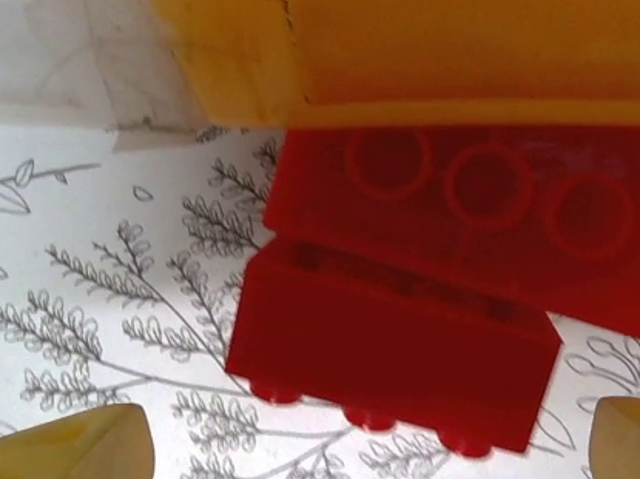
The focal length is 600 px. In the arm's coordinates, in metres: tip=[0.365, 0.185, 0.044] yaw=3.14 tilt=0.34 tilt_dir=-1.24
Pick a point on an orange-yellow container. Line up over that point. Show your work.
Orange-yellow container: at (309, 23)
Spot straight below the gripper: (371, 428)
Error right in the picture ≈ -0.004 m
Error up in the picture ≈ 0.058 m
Picture right, in the arm's axes = (cos(yaw), sin(yaw)) = (cos(3.14), sin(3.14)) = (-1.000, 0.002)
Picture up, in the arm's axes = (-sin(yaw), cos(yaw)) = (-0.002, -1.000)
Move = error right × picture right + error up × picture up = -0.004 × (-1.000, 0.002) + 0.058 × (-0.002, -1.000) = (0.004, -0.058) m
New position = tip + move = (0.365, 0.185) + (0.004, -0.058) = (0.369, 0.127) m
Distance to move = √(0.004² + (-0.058)²) = 0.058 m
Lined up to begin with (within 0.02 m)? 0.058 ≥ 0.02, so no
